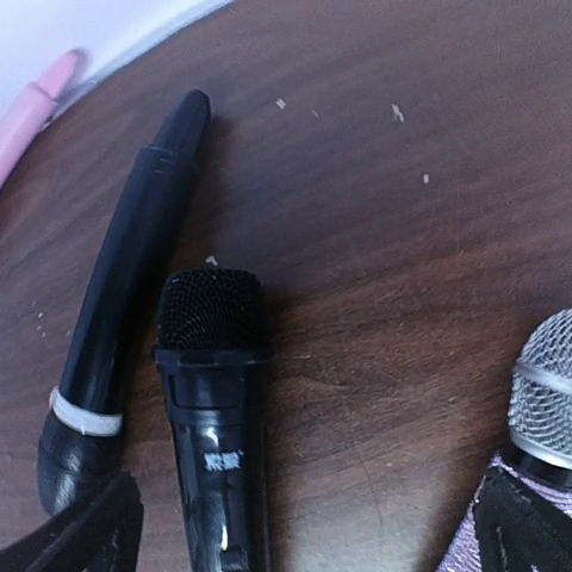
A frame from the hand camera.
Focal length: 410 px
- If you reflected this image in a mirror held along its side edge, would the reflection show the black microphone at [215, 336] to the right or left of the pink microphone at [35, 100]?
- left
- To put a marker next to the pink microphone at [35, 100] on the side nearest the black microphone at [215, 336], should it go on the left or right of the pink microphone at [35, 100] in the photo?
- right
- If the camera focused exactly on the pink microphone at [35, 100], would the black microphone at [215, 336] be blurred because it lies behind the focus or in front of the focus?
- in front of the focus
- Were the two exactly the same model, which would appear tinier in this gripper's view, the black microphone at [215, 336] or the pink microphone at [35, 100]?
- the pink microphone
